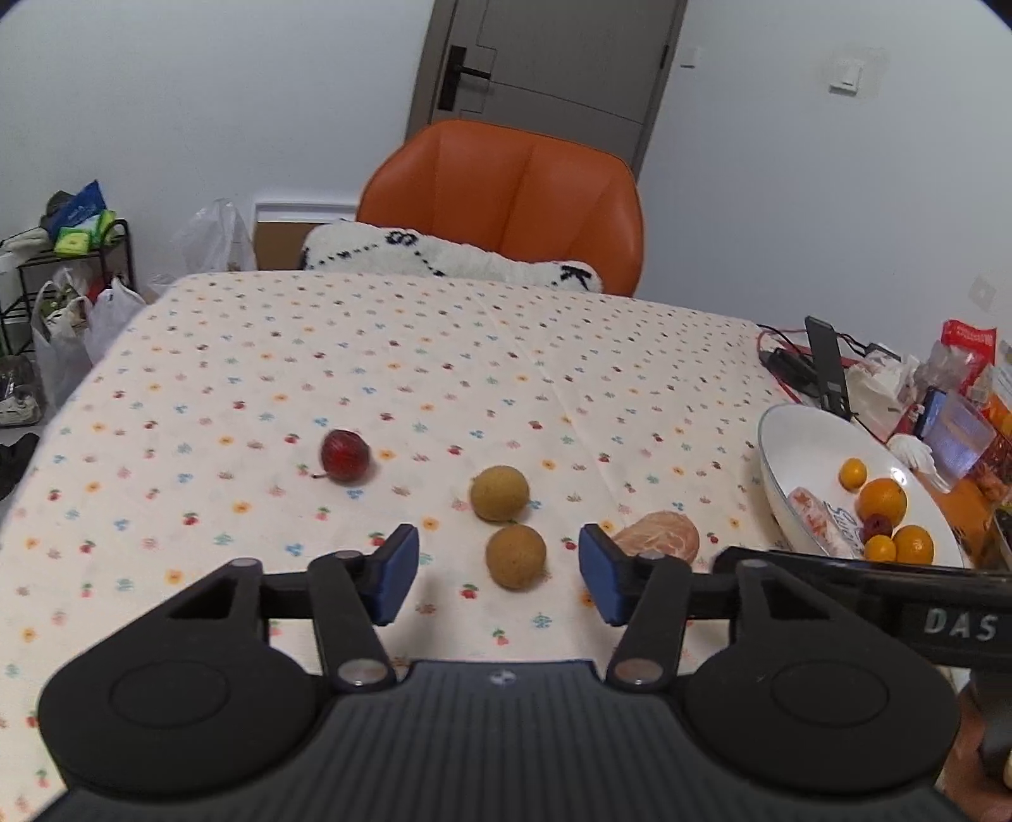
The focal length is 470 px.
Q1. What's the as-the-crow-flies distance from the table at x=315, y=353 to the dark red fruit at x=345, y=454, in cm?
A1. 12.4 centimetres

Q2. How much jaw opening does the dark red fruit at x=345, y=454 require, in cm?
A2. 2.5 centimetres

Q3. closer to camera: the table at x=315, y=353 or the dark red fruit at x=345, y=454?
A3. the dark red fruit

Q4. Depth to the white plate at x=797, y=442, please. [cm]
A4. 30.4 centimetres

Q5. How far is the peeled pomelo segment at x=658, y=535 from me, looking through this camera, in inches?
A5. 8.2 inches

